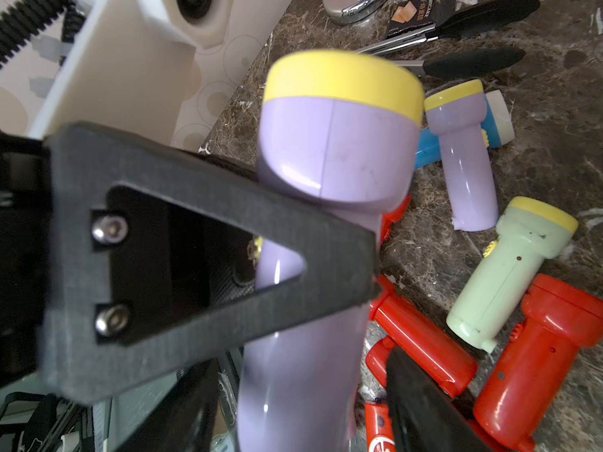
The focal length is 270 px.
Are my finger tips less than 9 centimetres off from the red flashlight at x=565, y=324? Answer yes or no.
No
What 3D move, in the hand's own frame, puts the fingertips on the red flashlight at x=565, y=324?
Right: 18.2 centimetres, down: 6.2 centimetres, forward: 7.4 centimetres
